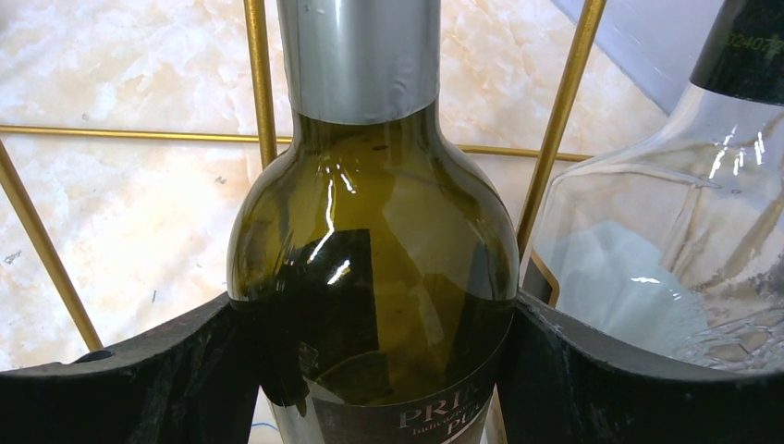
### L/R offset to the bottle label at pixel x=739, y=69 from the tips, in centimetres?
7.9 centimetres right

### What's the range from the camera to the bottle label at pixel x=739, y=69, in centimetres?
roughly 8.6 centimetres

